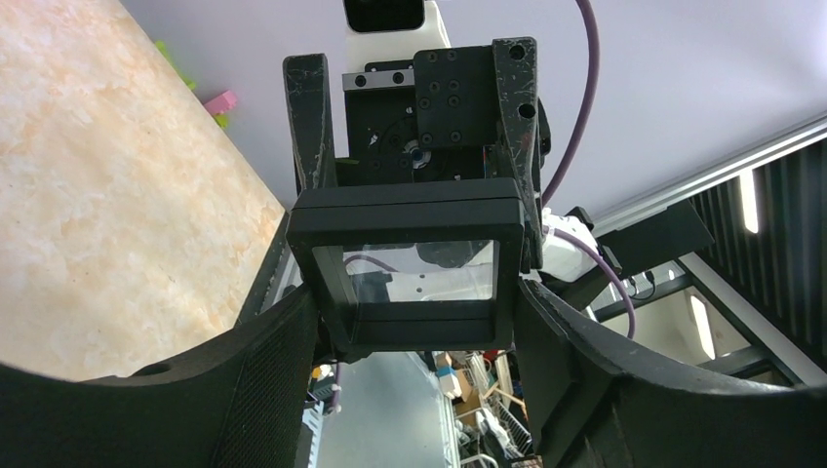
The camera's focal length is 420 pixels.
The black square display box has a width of 0.068 meters.
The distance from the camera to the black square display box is 0.122 meters.
